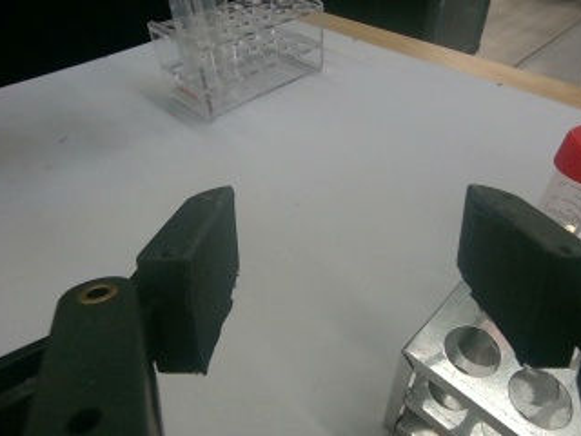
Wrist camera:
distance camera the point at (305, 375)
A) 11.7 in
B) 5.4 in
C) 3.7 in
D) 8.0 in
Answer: D
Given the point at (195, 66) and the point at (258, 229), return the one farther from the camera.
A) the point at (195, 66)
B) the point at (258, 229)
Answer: A
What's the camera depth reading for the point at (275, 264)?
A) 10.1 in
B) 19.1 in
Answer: A
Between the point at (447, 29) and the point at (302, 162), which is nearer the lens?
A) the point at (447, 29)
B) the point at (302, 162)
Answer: B
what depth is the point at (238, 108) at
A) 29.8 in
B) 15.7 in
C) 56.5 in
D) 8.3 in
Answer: B
